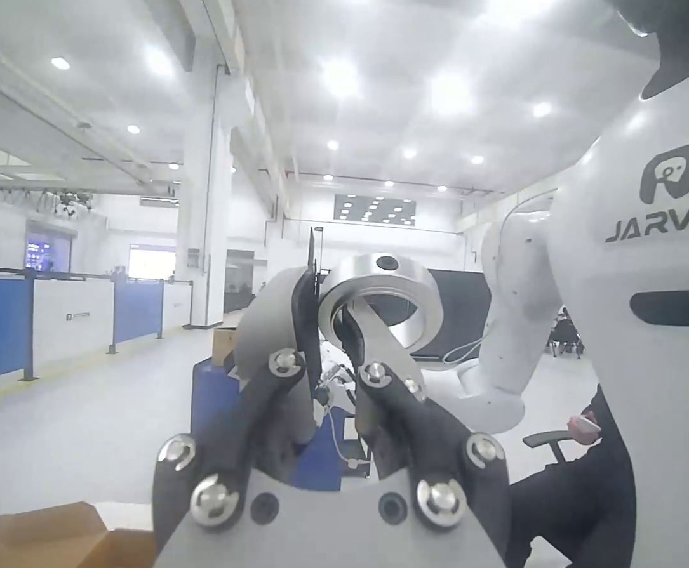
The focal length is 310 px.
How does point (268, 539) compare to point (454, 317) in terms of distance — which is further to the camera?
point (454, 317)

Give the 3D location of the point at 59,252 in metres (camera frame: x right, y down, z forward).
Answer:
(-5.461, -0.608, 5.439)

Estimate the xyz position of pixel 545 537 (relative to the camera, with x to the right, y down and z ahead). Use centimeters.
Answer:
(65.0, 81.4, 90.1)

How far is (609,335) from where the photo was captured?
0.731ft

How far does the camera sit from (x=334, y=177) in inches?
324.42

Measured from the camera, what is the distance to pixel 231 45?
4893mm

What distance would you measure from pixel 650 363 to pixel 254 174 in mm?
8436

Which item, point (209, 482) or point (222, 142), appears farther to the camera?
point (222, 142)

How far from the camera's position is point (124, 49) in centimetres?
430.6

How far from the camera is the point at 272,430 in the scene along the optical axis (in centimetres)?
8.1

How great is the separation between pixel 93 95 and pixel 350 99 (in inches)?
176.84

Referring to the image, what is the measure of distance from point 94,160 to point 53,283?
13.299 ft

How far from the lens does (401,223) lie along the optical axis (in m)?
8.057

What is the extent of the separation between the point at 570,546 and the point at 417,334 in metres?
1.275

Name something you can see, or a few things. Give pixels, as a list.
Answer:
- shiny metal ring [384,299]

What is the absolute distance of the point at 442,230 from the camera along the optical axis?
8075 mm

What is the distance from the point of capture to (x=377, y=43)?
4.844 metres

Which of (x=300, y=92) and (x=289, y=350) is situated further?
(x=300, y=92)
